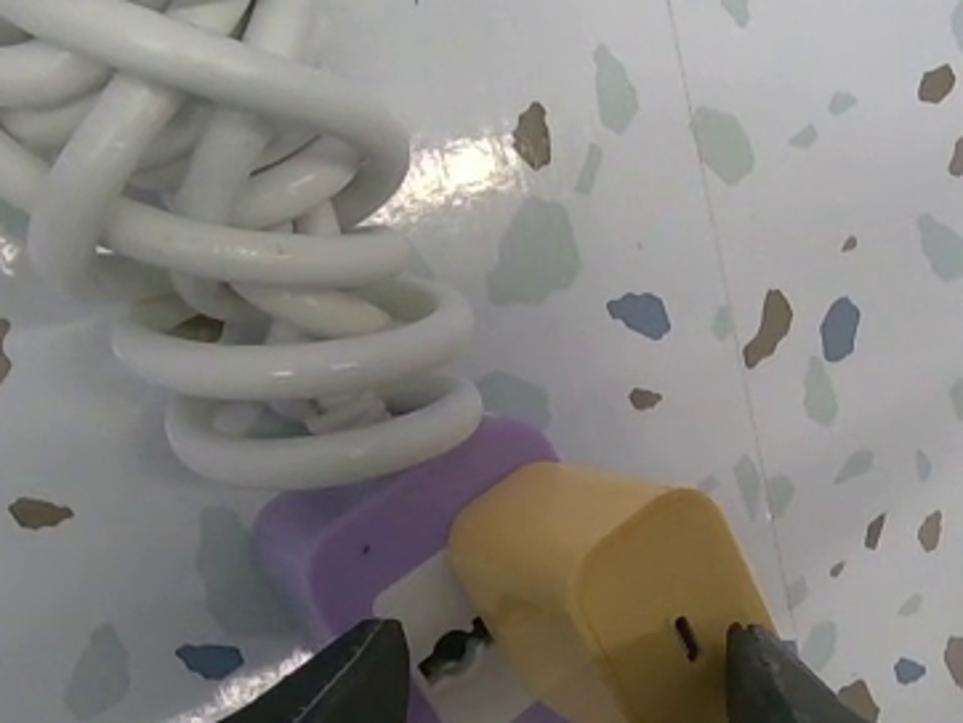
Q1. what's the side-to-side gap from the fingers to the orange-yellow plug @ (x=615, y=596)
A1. Right: 0.3 in.

